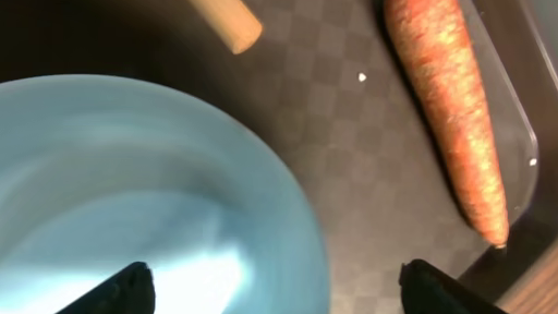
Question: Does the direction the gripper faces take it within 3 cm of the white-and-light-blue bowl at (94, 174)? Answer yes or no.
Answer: No.

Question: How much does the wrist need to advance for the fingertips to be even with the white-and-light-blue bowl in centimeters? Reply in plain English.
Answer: Around 2.8 cm to go.

